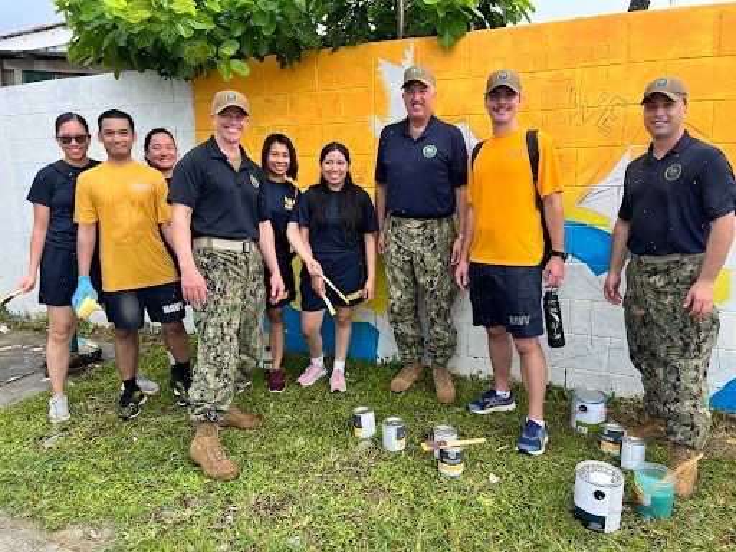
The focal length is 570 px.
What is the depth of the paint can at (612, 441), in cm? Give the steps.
Opposite edges: (616, 422), (607, 455)
True span ≈ 18.3 cm
Span in the image = √((616 − 607)² + (455 − 422)²) = 34 px
Depth = focal length × true span / span in the image = 570 × 18.3 / 34 = 306.8 cm
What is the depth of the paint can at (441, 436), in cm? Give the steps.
Opposite edges: (437, 424), (437, 458)
True span ≈ 19.2 cm
Span in the image = 458 − 424 = 34 px
Depth = focal length × true span / span in the image = 570 × 19.2 / 34 = 321.9 cm
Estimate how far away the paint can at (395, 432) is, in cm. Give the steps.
Opposite edges: (394, 416), (394, 452)
True span ≈ 20.2 cm
Span in the image = 452 − 416 = 36 px
Depth = focal length × true span / span in the image = 570 × 20.2 / 36 = 319.8 cm
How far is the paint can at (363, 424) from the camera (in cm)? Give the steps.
Opposite edges: (363, 406), (363, 439)
True span ≈ 19.7 cm
Span in the image = 439 − 406 = 33 px
Depth = focal length × true span / span in the image = 570 × 19.7 / 33 = 340.3 cm
